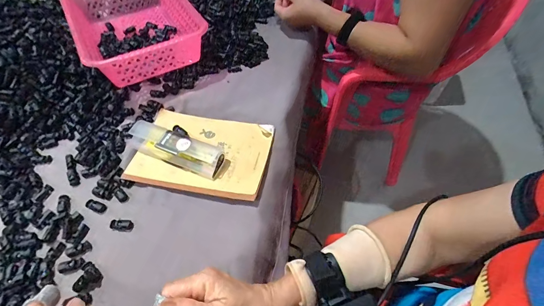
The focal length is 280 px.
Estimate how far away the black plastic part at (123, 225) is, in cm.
39.8
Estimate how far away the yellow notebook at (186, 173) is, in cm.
46.5
